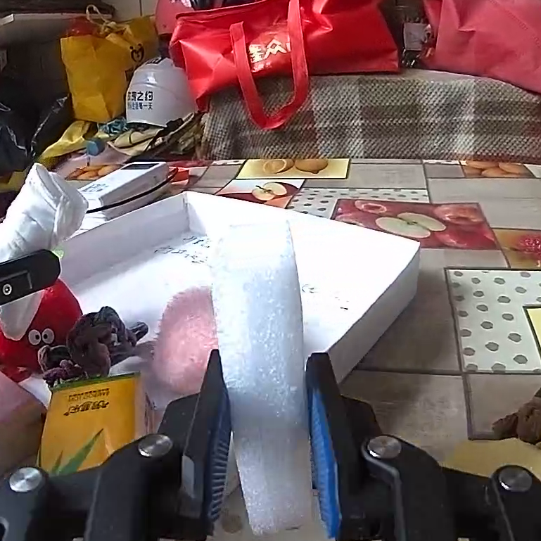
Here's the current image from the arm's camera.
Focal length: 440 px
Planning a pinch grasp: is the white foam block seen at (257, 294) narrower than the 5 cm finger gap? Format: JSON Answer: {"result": true}
